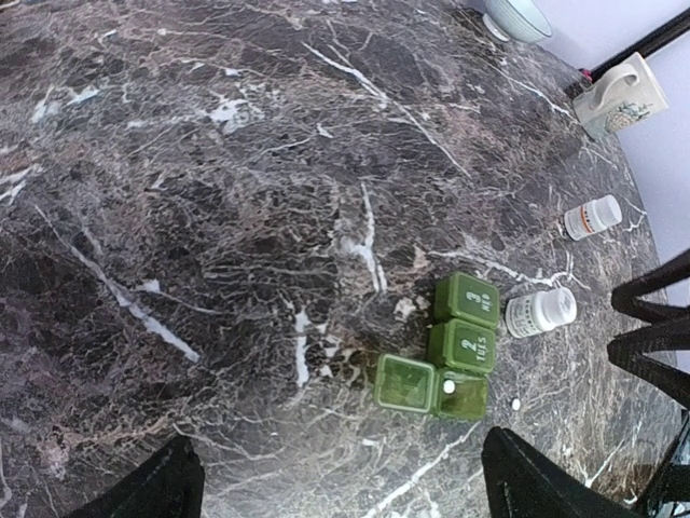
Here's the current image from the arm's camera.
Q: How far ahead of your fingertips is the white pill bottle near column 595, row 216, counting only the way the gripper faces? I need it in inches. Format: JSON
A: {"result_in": 9.1}
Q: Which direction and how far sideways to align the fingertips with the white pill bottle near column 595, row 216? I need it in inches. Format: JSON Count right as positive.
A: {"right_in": 9.9}
